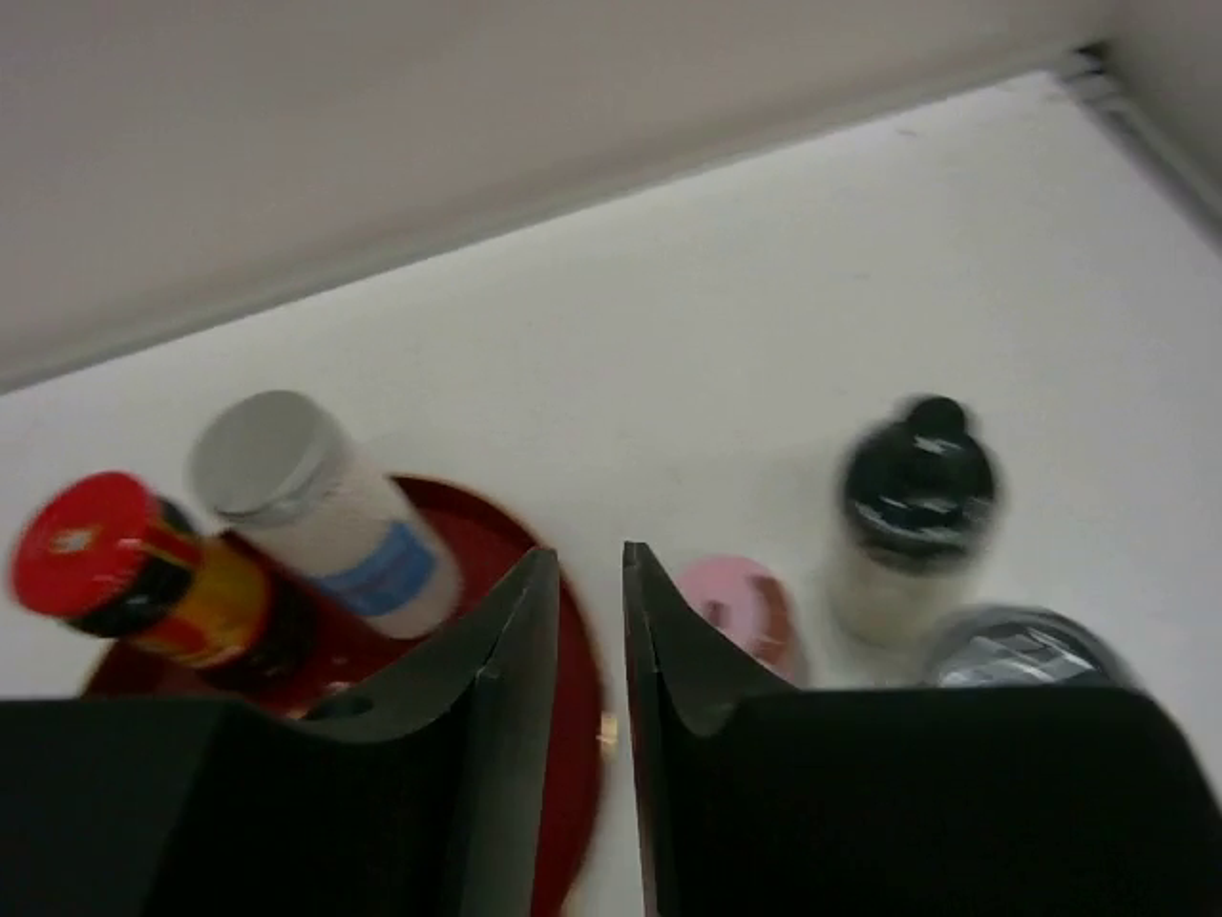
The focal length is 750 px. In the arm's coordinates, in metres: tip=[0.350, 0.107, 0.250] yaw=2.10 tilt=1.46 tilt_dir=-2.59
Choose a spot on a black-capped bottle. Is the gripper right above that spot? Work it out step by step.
Black-capped bottle: pixel (919, 505)
Spot straight below the gripper: (728, 784)
Gap right in the picture ≈ 0.087 m
Gap up in the picture ≈ 0.066 m
Picture right, in the arm's axes = (cos(yaw), sin(yaw)) = (cos(2.10), sin(2.10)) = (-0.505, 0.863)
Picture up, in the arm's axes = (-sin(yaw), cos(yaw)) = (-0.863, -0.505)
Move = gap right · picture right + gap up · picture up = 0.087 · (-0.505, 0.863) + 0.066 · (-0.863, -0.505) = (-0.101, 0.042) m
New position = tip + move = (0.350, 0.107) + (-0.101, 0.042) = (0.249, 0.149) m
Length of the move = √((-0.101)² + 0.042²) = 0.109 m
Lined up (within 0.02 m)? 0.109 ≥ 0.02, so no
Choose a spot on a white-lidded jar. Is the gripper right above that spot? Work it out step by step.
White-lidded jar: pixel (277, 469)
Spot straight below the gripper: (728, 784)
Gap right in the picture ≈ -0.144 m
Gap up in the picture ≈ 0.094 m
Picture right, in the arm's axes = (cos(yaw), sin(yaw)) = (cos(2.10), sin(2.10)) = (-0.505, 0.863)
Picture up, in the arm's axes = (-sin(yaw), cos(yaw)) = (-0.863, -0.505)
Move = gap right · picture right + gap up · picture up = -0.144 · (-0.505, 0.863) + 0.094 · (-0.863, -0.505) = (-0.008, -0.172) m
New position = tip + move = (0.350, 0.107) + (-0.008, -0.172) = (0.342, -0.065) m
Length of the move = √((-0.008)² + (-0.172)²) = 0.172 m
Lined up (within 0.02 m)? 0.172 ≥ 0.02, so no
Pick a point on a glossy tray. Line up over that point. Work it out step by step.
Glossy tray: pixel (482, 533)
Spot straight below the gripper: (728, 784)
Gap right in the picture ≈ -0.125 m
Gap up in the picture ≈ 0.139 m
Picture right, in the arm's axes = (cos(yaw), sin(yaw)) = (cos(2.10), sin(2.10)) = (-0.505, 0.863)
Picture up, in the arm's axes = (-sin(yaw), cos(yaw)) = (-0.863, -0.505)
Move = gap right · picture right + gap up · picture up = -0.125 · (-0.505, 0.863) + 0.139 · (-0.863, -0.505) = (-0.057, -0.178) m
New position = tip + move = (0.350, 0.107) + (-0.057, -0.178) = (0.293, -0.071) m
Length of the move = √((-0.057)² + (-0.178)²) = 0.187 m
Already lined up (within 0.02 m)? 0.187 ≥ 0.02, so no
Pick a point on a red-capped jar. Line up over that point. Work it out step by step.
Red-capped jar: pixel (111, 562)
Spot straight below the gripper: (728, 784)
Gap right in the picture ≈ -0.224 m
Gap up in the picture ≈ 0.070 m
Picture right, in the arm's axes = (cos(yaw), sin(yaw)) = (cos(2.10), sin(2.10)) = (-0.505, 0.863)
Picture up, in the arm's axes = (-sin(yaw), cos(yaw)) = (-0.863, -0.505)
Move = gap right · picture right + gap up · picture up = -0.224 · (-0.505, 0.863) + 0.070 · (-0.863, -0.505) = (0.053, -0.229) m
New position = tip + move = (0.350, 0.107) + (0.053, -0.229) = (0.403, -0.122) m
Length of the move = √(0.053² + (-0.229)²) = 0.235 m
Already lined up (within 0.02 m)? 0.235 ≥ 0.02, so no
